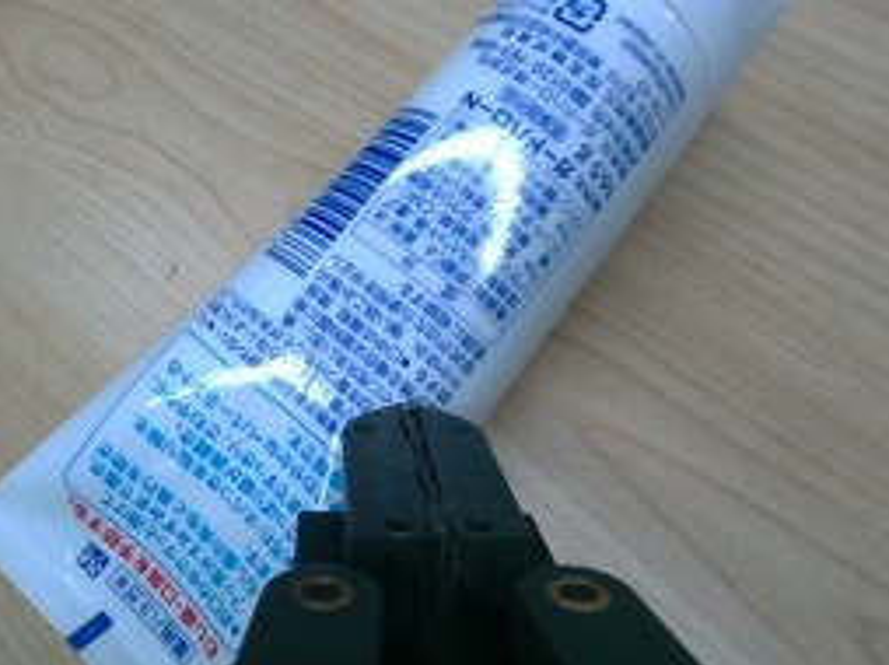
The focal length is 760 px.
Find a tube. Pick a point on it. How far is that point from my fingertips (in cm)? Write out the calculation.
Where the fingertips would meet: at (401, 463), depth ≈ 11.2 cm
Tube: at (390, 299), depth ≈ 10.9 cm
Forward = object depth − fingertip depth = 10.9 − 11.2 = -0.3 cm
Right of the fingertips ≈ -0.2 cm
Down from the fingertips ≈ -2.4 cm
Distance = √(forward² + right² + down²) = √((-0.3)² + (-0.2)² + (-2.4)²) = 2.4 cm
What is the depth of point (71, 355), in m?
0.14
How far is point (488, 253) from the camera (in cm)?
10.9
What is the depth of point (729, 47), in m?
0.12
